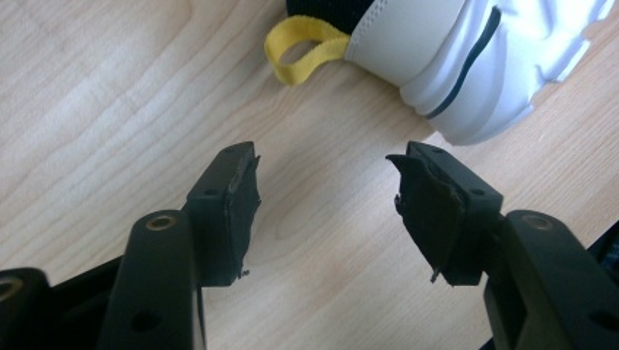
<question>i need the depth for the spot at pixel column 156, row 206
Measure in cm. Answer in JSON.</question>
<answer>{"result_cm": 16.9}</answer>
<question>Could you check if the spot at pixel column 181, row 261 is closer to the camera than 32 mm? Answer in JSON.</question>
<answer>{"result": false}</answer>
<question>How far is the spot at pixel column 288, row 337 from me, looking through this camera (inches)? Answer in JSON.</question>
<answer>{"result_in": 7.0}</answer>
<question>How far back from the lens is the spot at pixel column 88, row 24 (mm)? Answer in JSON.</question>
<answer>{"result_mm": 162}</answer>
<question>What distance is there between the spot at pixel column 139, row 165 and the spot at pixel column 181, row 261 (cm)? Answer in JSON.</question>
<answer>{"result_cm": 12.5}</answer>
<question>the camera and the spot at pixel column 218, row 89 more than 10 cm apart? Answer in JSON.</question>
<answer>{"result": true}</answer>
